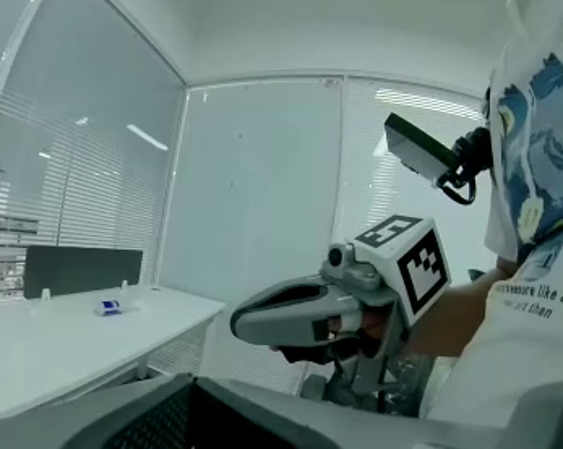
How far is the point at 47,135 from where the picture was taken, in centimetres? About 69.1 centimetres.
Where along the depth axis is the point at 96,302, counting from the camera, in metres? Somewhere near 0.839 metres.
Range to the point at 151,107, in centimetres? Its depth is about 137.7 centimetres.
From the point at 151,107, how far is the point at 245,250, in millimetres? Somewhere around 1114 millimetres.
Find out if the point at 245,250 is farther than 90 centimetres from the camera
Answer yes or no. yes
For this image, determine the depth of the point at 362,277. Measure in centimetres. The point at 362,277 sits about 22.4 centimetres away.
